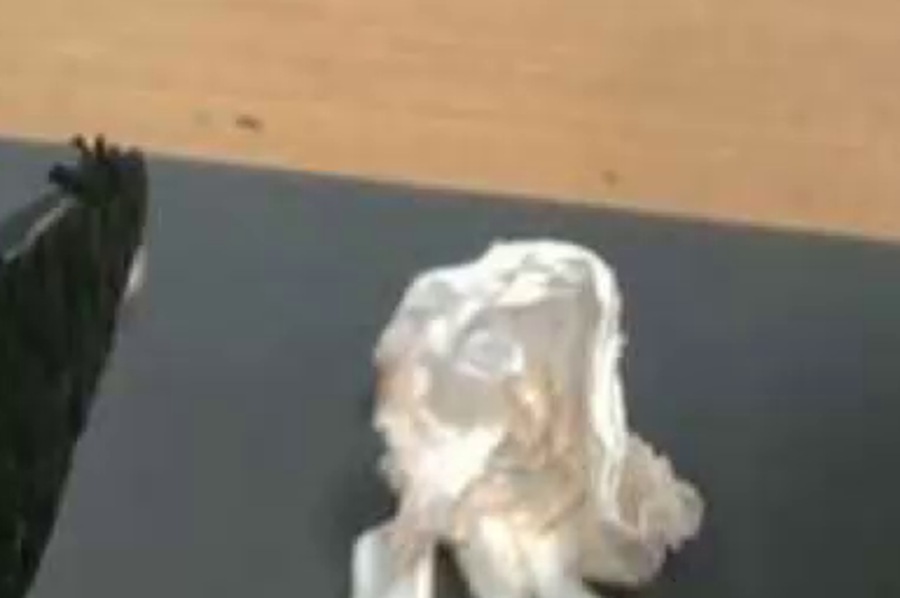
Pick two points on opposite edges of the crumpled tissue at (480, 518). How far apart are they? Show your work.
Physical size ≈ 6.3 cm
Endpoints: (351, 569), (658, 450)
Size in pixels = sqrt((658 - 351)^2 + (569 - 450)^2) = 329 px
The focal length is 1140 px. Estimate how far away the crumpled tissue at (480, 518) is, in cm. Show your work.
Distance from the camera = focal length * physical size / size in pixels = 1140 * 6.3 / 329 = 21.8 cm
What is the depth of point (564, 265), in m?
0.204
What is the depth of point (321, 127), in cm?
33.1
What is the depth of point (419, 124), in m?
0.333
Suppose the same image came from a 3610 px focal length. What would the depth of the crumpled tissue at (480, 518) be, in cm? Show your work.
Distance from the camera = focal length * physical size / size in pixels = 3610 * 6.3 / 329 = 69.1 cm
